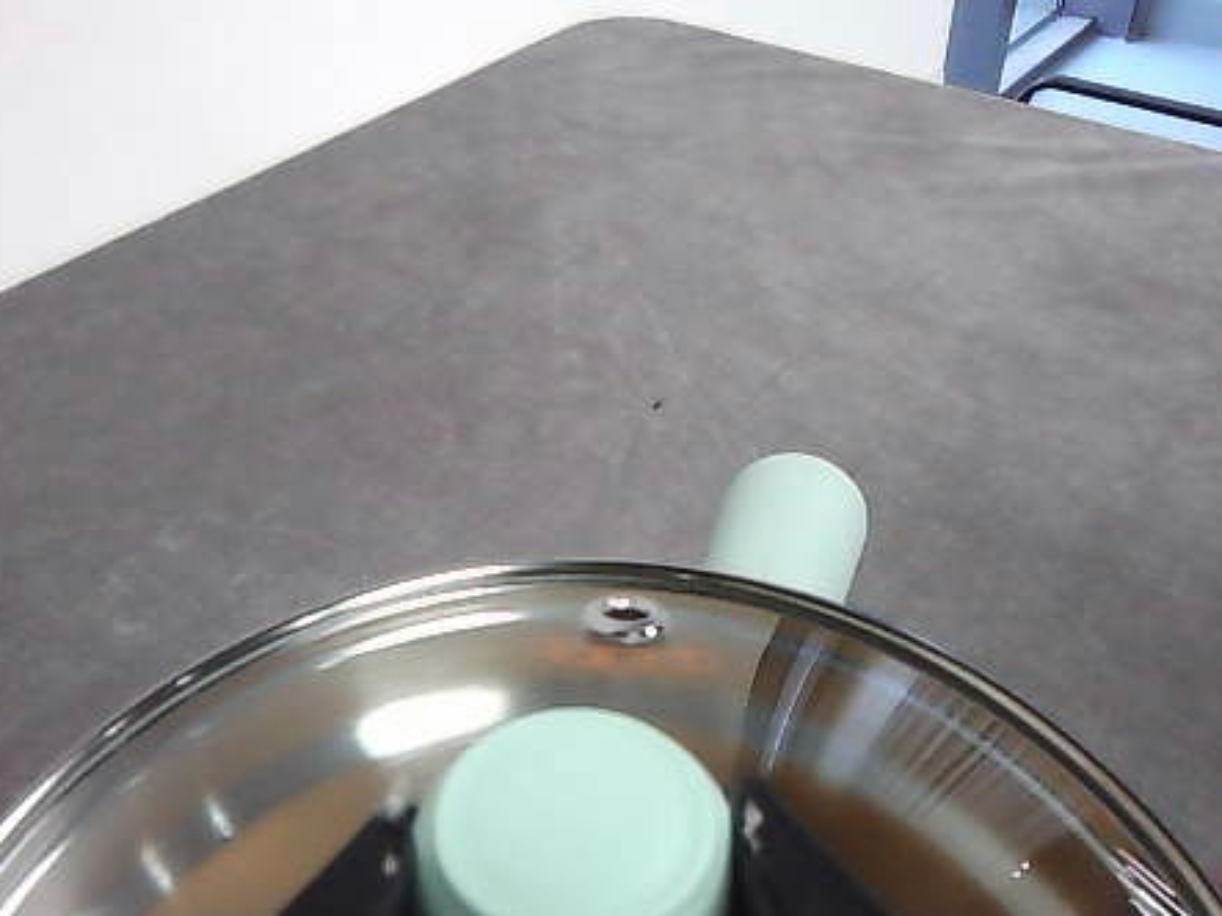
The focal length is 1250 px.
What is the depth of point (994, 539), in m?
0.44
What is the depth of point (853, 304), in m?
0.56
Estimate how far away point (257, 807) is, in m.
0.17
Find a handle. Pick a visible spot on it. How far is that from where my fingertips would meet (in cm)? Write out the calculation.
Where the fingertips would meet: pixel (585, 832), depth ≈ 12.3 cm
Handle: pixel (790, 528), depth ≈ 25.3 cm
Ahead = object depth - fingertip depth = 25.3 - 12.3 = 13.0 cm
Right of the fingertips ≈ 4.2 cm
Down from the fingertips ≈ -3.0 cm
Total distance = √(ahead² + right² + down²) = √(13.0² + 4.2² + (-3.0)²) = 14.0 cm
